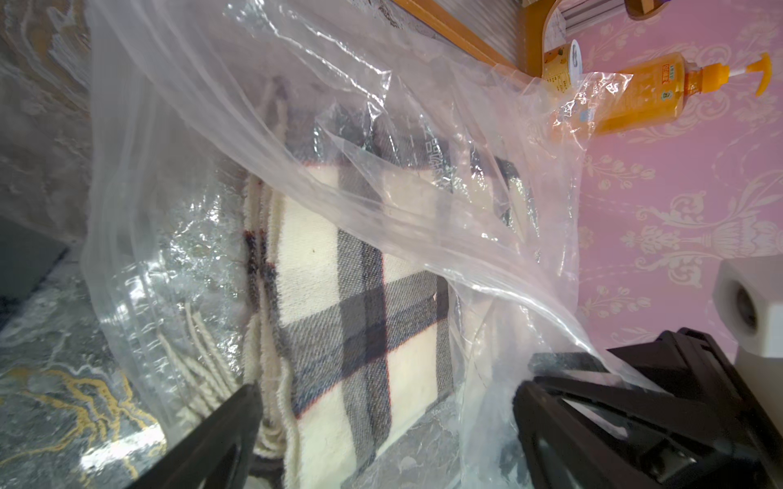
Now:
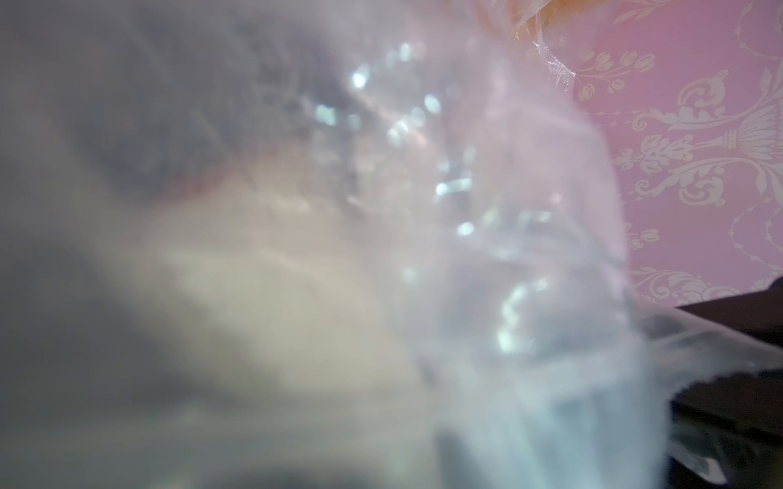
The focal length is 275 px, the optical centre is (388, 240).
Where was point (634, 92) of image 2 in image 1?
[639, 192]
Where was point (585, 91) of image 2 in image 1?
[603, 184]
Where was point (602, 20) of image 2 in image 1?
[620, 138]
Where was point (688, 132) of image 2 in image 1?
[677, 229]
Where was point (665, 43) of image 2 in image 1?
[663, 163]
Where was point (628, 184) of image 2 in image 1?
[629, 259]
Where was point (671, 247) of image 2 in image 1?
[659, 315]
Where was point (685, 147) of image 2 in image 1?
[674, 239]
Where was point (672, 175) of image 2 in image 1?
[663, 258]
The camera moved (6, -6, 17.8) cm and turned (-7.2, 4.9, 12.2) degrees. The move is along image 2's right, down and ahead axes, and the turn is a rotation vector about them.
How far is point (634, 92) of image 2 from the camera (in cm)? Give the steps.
Match in image 1: (639, 192)
Lens distortion: small, but non-square pixels can throw off triangulation
Estimated depth ≈ 44.6 cm
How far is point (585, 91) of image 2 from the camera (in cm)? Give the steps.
Match in image 1: (603, 184)
Lens distortion: small, but non-square pixels can throw off triangulation
Estimated depth ≈ 48.3 cm
